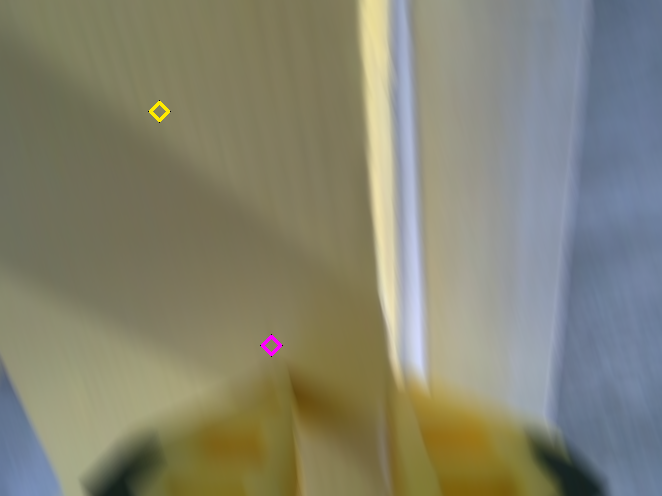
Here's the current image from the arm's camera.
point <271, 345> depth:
0.081m.
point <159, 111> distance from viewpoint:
0.071m.
